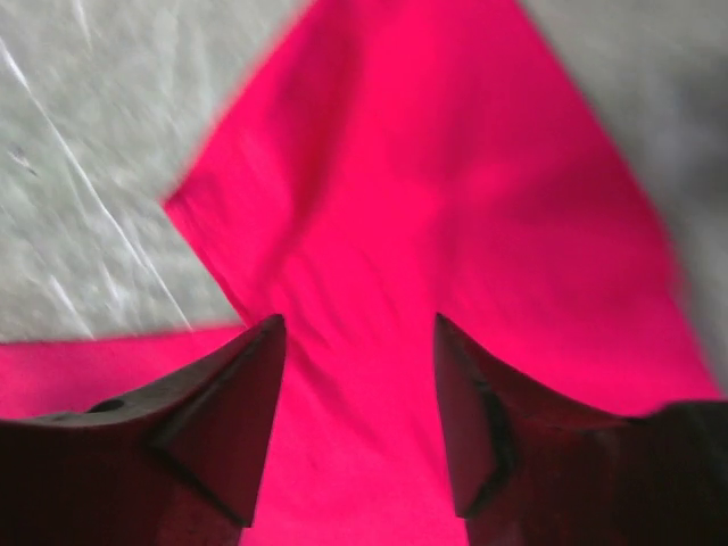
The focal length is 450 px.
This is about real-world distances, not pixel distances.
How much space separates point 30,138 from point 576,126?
311mm

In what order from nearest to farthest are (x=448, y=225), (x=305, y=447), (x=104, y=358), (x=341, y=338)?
(x=448, y=225) → (x=341, y=338) → (x=305, y=447) → (x=104, y=358)

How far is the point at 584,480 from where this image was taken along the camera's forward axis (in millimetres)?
49

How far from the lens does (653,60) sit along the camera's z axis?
0.466ft

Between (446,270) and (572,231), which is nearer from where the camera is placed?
(572,231)

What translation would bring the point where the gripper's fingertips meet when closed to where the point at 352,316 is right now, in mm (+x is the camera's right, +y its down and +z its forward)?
(-5, 5, 80)

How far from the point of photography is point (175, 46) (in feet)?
0.689

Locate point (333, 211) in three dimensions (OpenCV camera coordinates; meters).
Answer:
(-0.018, -0.028, 0.208)

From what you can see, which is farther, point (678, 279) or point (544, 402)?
point (678, 279)

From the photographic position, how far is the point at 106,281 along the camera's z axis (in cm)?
30.2

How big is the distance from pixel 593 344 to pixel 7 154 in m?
0.364

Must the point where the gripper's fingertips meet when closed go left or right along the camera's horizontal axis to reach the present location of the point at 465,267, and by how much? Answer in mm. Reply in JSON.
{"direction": "right", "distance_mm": 45}

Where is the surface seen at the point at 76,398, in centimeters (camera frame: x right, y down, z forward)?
(-25.7, 11.1, 38.3)

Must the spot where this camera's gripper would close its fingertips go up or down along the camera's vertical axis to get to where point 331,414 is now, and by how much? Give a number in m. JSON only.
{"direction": "down", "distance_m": 0.066}

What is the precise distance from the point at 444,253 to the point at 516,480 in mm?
139

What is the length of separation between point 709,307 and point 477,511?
13.3cm

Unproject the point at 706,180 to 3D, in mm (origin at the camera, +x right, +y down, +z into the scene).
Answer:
(112, -30, 148)

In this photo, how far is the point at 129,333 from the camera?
1.034 ft

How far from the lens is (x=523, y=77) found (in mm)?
158

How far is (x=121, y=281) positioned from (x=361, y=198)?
0.632 ft

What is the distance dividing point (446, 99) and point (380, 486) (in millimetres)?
222

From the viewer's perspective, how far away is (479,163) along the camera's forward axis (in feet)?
0.573

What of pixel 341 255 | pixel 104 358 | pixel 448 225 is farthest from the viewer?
pixel 104 358

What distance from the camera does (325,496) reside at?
295 millimetres

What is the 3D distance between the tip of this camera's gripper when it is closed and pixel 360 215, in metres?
0.070

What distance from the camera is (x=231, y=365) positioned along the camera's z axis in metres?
0.099

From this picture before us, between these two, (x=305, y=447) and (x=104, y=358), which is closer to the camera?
(x=305, y=447)
